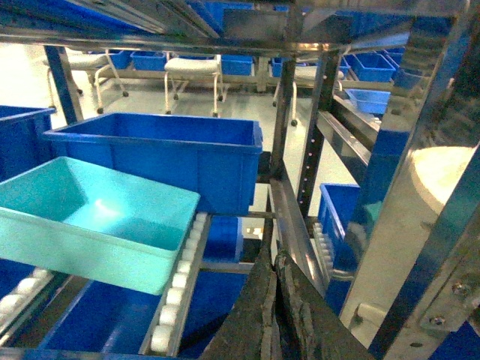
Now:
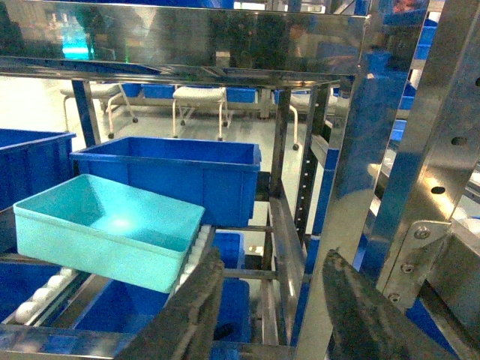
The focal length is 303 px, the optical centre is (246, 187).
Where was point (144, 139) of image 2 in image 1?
[132, 116]
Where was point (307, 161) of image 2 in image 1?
[312, 140]
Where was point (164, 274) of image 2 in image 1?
[154, 276]
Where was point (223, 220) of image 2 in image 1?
[220, 207]
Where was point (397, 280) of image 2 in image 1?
[445, 302]
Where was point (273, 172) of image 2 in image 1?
[274, 152]
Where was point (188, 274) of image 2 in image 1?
[182, 273]
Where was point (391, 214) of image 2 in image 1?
[449, 223]
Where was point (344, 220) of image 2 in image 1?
[398, 240]
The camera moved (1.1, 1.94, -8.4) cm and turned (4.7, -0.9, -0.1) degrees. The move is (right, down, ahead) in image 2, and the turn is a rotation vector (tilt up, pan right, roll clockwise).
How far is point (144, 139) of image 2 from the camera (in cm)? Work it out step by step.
Same point in image 1: (132, 116)
Lens distortion: small
Without the rotation = (132, 116) rotated by (-4.7, 0.9, 0.1) degrees = (139, 142)
Parallax in x = 139 - 144 = -5 px, too small to triangulate
Depth by eye ~ 109.2 cm
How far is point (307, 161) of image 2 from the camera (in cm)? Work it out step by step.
Same point in image 1: (312, 140)
Lens distortion: small
Without the rotation = (312, 140) rotated by (-4.7, 0.9, 0.1) degrees = (316, 165)
Parallax in x = 316 - 307 = 9 px, too small to triangulate
Depth by eye ~ 100.5 cm
